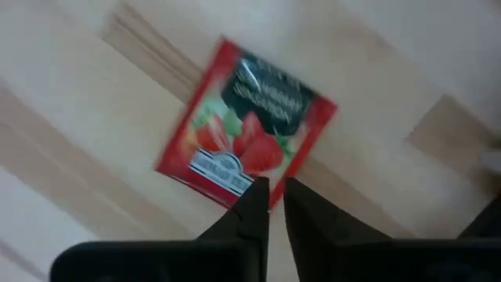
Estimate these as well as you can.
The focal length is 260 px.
Operator: Looking at the picture, what's the actual width of the red tea sachet (cm)? Just the number.
Robot: 6.5
